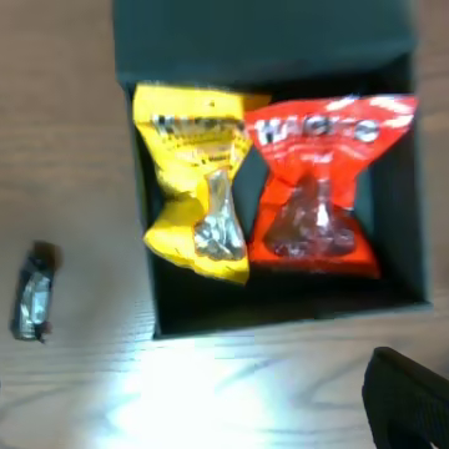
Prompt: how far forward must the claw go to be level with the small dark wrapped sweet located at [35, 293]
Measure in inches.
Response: Roughly 8.3 in.

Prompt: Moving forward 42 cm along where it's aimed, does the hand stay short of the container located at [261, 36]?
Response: no

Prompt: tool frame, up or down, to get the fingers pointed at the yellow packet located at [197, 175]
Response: Shift down.

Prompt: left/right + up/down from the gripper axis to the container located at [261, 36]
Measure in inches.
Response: Aligning the claw with the container located at [261, 36] in the gripper frame takes 2.2 in to the right and 2.6 in up.

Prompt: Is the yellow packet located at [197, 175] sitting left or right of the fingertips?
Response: Right for the yellow packet located at [197, 175].

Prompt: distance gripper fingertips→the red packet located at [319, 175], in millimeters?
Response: approx 233 mm

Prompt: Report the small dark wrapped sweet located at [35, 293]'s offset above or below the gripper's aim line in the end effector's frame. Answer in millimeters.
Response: It's 131 mm down in the gripper's frame.

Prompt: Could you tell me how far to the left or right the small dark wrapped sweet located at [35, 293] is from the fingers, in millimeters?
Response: Just about 121 mm to the left.

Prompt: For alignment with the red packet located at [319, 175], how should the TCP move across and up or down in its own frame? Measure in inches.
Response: It's 4.0 in to the right and 1.0 in down.

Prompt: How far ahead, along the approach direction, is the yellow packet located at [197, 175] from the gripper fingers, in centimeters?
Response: Roughly 20.4 cm.

